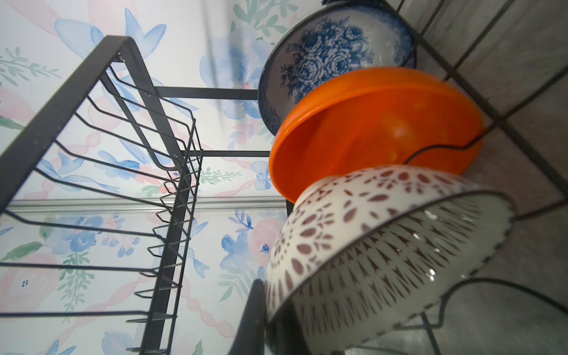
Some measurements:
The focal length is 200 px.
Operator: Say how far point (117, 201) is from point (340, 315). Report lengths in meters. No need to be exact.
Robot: Approximately 0.72 metres
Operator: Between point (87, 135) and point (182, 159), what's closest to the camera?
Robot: Point (182, 159)
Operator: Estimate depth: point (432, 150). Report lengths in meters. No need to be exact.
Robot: Approximately 0.11 metres
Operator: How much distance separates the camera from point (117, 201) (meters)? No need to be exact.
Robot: Approximately 0.62 metres
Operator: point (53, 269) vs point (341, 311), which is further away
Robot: Point (53, 269)
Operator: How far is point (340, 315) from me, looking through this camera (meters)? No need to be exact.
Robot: Approximately 0.12 metres
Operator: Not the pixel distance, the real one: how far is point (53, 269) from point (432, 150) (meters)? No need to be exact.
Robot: Approximately 0.83 metres
